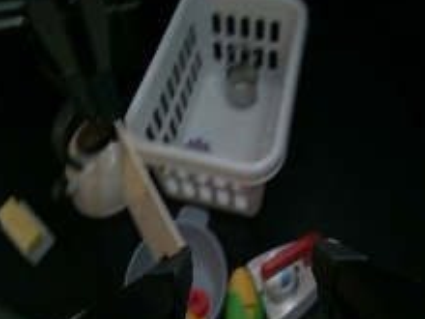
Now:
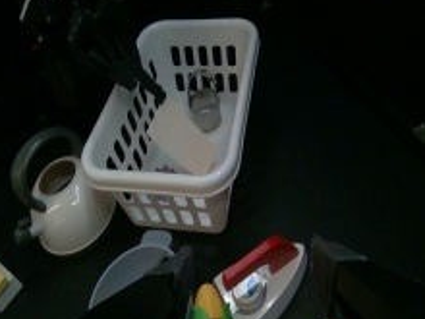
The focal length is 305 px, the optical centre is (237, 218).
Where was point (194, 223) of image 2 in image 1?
[229, 204]
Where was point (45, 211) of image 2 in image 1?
[81, 171]
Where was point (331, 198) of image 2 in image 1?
[365, 196]
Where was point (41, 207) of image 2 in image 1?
[77, 166]
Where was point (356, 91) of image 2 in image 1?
[397, 87]
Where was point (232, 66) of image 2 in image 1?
[275, 42]
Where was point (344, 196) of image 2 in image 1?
[379, 196]
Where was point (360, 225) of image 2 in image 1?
[393, 229]
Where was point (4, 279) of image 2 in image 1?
[39, 233]
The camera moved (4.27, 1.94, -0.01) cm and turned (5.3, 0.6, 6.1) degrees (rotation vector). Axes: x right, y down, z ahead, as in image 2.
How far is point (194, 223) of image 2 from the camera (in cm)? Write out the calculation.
Same point in image 1: (229, 204)
Lens distortion: small
Corrected for the turn = (229, 204) rotated by (-5.3, -0.6, -6.1) degrees = (226, 233)
Shift in x = 226 − 194 = 32 px
Pixels from centre = 226 − 237 = -11 px
Depth = (focal length × move right − pixels from centre × move ahead) ÷ shift = (305 × 4.27 − (-11) × (-0.01)) ÷ 32 = (1302.35 − 0.11) ÷ 32 = 1302.24 ÷ 32 = 40.7 cm
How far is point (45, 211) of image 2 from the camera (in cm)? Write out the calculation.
Same point in image 1: (81, 171)
Lens distortion: small, but non-square pixels can throw off triangulation
Depth ≈ 39.6 cm
